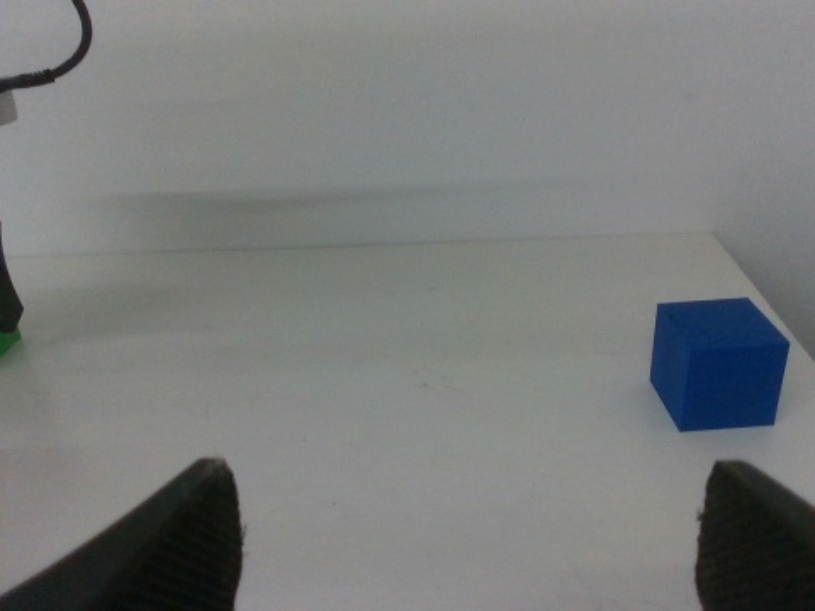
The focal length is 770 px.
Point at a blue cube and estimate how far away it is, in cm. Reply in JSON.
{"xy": [720, 355], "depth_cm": 37.3}
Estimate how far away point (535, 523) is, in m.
0.341
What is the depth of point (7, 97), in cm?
44.0
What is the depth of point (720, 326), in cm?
39.1
